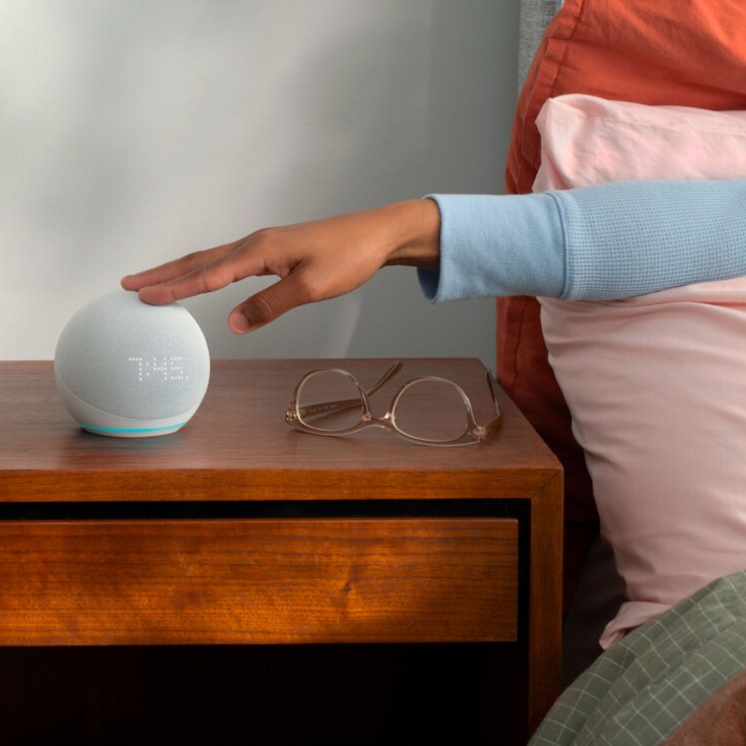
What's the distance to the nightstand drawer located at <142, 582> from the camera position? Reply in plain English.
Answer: That's 1.20 metres.
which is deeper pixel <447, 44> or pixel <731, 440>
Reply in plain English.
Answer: Pixel <447, 44>, it's more distant.
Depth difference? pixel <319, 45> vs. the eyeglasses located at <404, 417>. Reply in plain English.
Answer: Pixel <319, 45> sits 0.27 metres further back.
